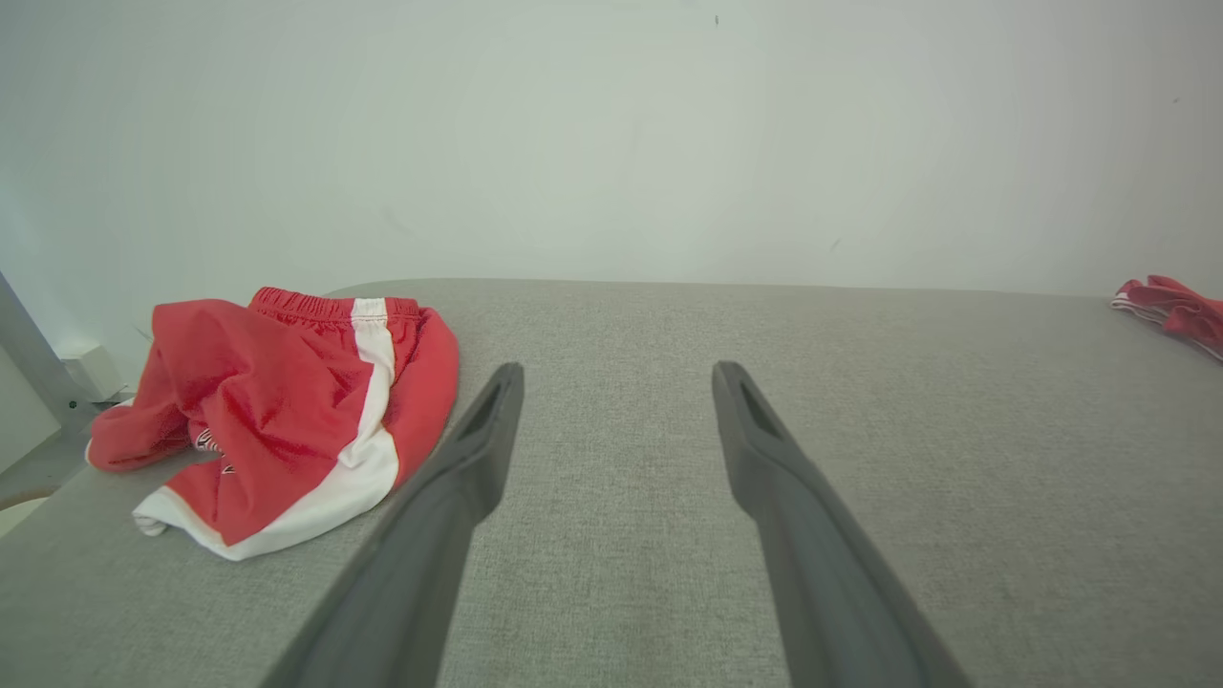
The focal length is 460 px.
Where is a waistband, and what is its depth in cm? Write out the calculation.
Location: (278, 302)
Opposite edges: (253, 300), (418, 314)
Size in the image = sqrt((418 - 253)^2 + (314 - 300)^2) = 166 px
Real size: about 10.5 cm
Depth = focal length * real size / size in the image = 460 * 10.5 / 166 = 29.1 cm
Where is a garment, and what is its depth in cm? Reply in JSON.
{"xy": [303, 383], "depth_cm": 24.0}
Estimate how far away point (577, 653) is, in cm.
17.4
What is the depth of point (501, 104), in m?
0.539
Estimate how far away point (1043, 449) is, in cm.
25.3
